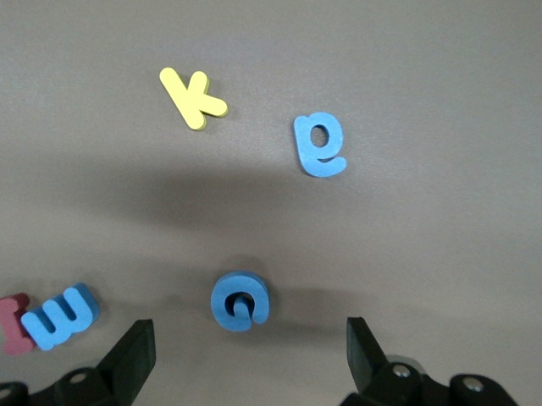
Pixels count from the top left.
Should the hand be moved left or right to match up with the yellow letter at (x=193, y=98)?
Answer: I'd say left.
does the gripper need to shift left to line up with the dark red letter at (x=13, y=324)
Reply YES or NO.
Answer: YES
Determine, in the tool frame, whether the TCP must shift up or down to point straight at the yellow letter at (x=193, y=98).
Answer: The gripper should go up.
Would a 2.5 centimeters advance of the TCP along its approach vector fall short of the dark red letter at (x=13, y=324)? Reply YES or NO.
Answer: NO
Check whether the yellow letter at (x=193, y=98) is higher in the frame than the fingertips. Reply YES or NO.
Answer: YES.
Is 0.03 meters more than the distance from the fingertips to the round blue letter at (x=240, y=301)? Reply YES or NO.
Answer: YES
